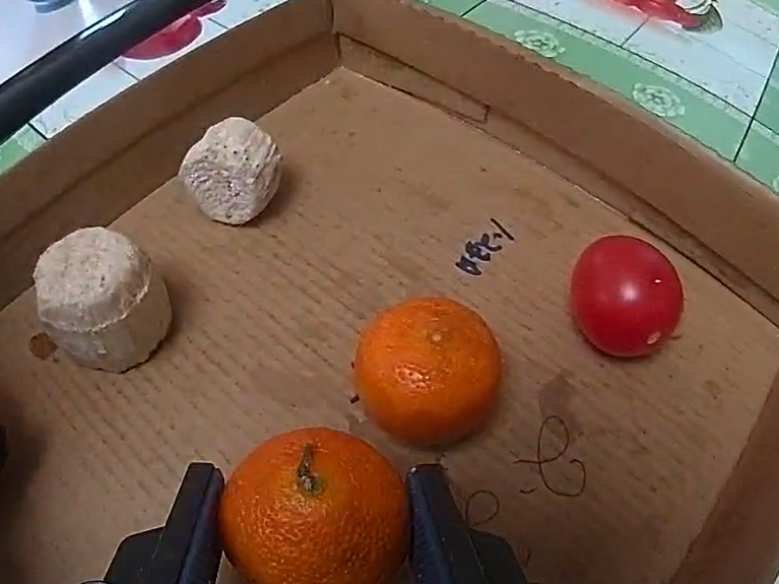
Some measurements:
Suppose the picture is reflected across a vertical line. Would the red tomato at <628, 295> then sit to the left or right of the loose orange at <427, 369>?
(a) right (b) left
b
Trimming the picture from its right side, which would disappear sooner: the loose orange at <427, 369> or the red tomato at <628, 295>?
(a) the red tomato (b) the loose orange
a
